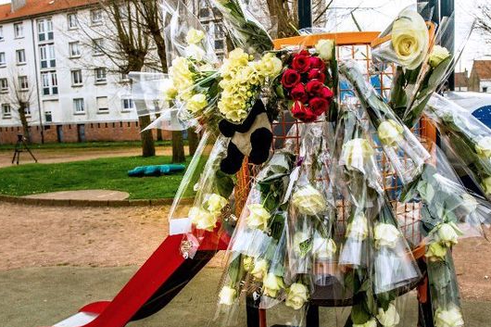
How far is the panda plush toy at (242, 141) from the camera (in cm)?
214.8
